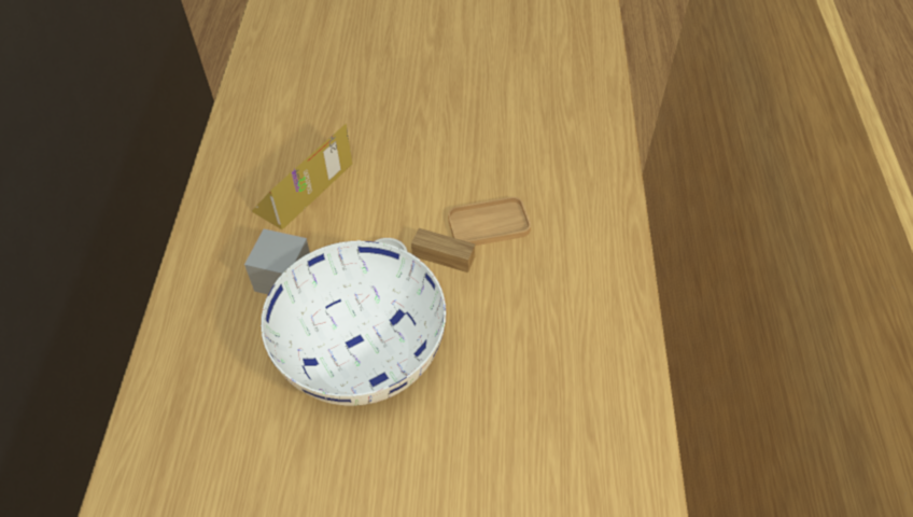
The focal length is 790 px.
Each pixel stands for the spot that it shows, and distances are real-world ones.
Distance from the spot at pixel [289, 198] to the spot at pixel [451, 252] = 8.5 inches
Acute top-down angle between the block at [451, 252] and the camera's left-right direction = 20°
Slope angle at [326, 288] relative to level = 56°
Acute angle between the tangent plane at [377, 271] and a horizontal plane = 62°
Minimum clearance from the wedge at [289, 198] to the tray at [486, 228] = 6.3 inches
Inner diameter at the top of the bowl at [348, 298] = 7.4 inches
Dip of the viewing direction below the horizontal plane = 53°
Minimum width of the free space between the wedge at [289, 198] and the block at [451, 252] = 6.0 inches
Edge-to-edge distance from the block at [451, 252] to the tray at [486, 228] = 0.3 inches
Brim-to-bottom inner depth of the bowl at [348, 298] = 3.1 inches
